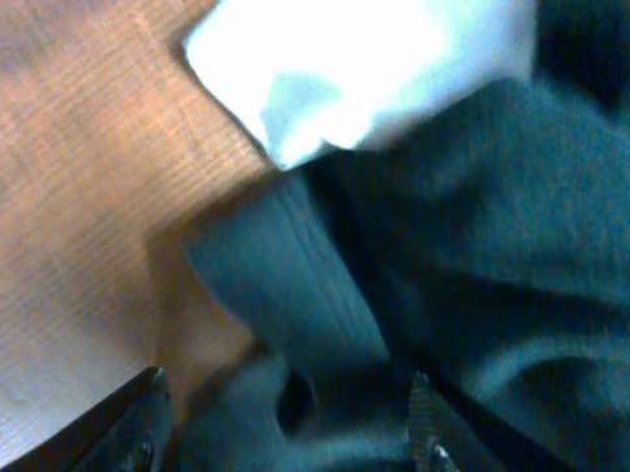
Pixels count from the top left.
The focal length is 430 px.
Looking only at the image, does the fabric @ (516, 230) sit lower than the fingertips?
no
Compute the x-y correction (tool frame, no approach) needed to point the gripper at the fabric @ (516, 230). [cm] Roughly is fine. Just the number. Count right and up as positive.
(+5, +3)
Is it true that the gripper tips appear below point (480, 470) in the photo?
no
